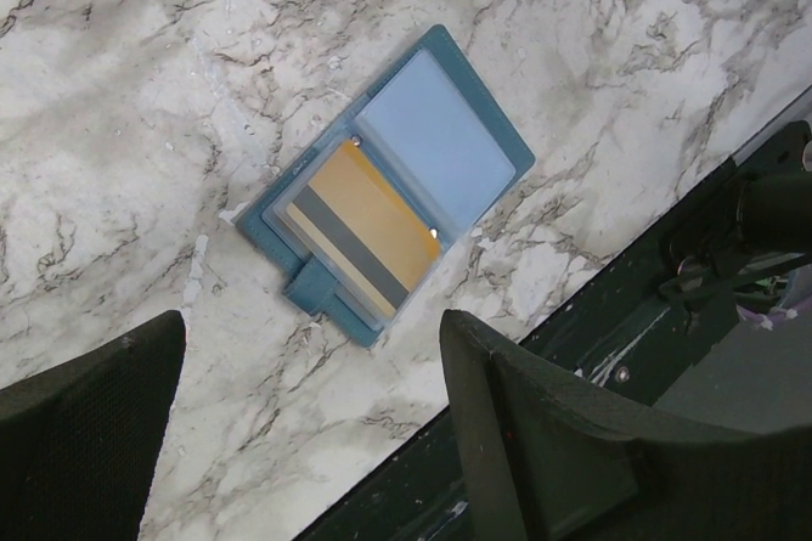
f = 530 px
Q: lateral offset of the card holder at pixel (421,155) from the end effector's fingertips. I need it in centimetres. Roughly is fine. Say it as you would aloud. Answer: right by six centimetres
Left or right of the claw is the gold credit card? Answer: right
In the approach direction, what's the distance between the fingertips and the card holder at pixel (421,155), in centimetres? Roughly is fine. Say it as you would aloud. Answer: fifteen centimetres
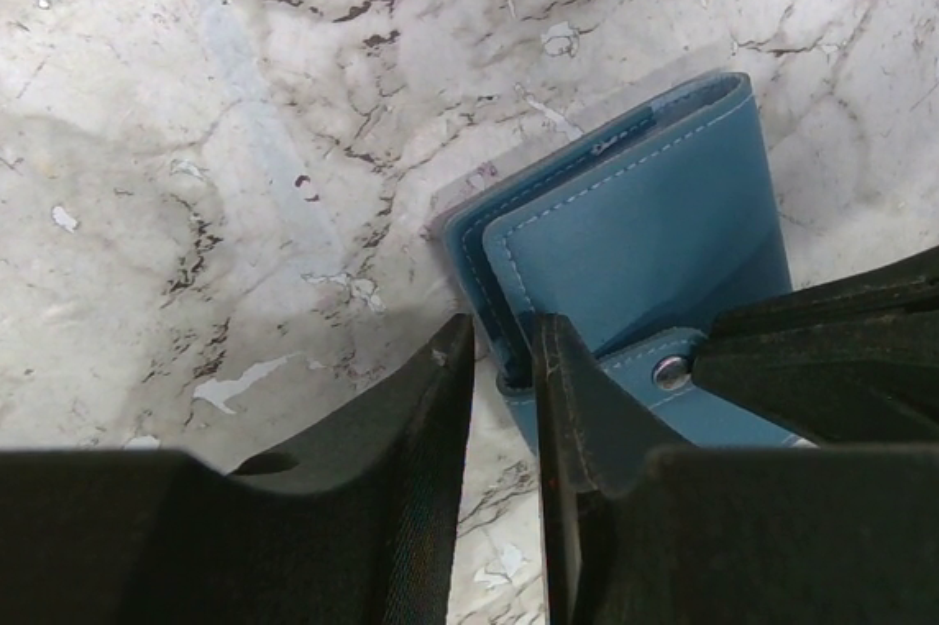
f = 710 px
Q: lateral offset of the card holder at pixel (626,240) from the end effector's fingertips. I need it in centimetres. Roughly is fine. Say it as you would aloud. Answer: right by three centimetres
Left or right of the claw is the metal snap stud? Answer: right
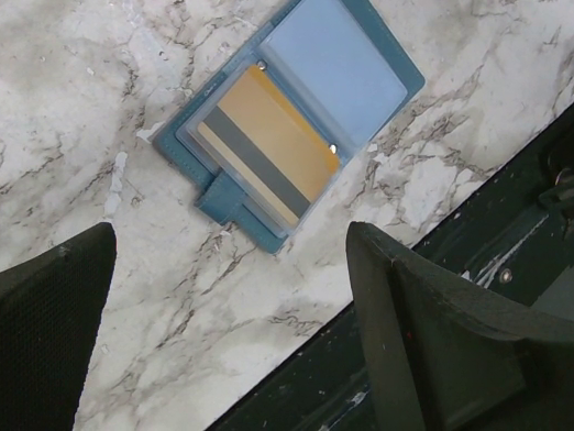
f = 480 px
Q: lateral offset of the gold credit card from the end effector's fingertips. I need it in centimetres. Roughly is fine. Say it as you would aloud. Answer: right by one centimetre
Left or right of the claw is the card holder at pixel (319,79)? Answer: right
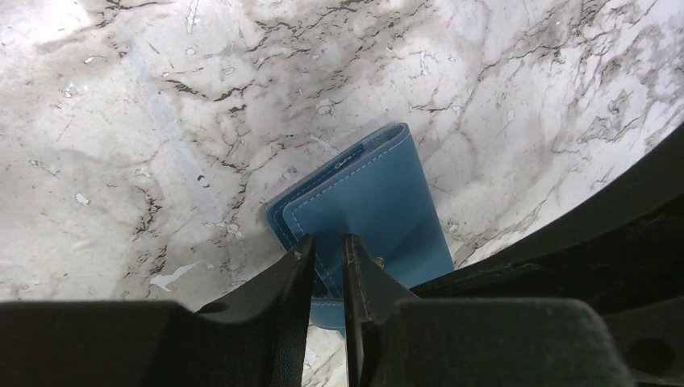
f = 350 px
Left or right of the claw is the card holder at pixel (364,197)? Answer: right
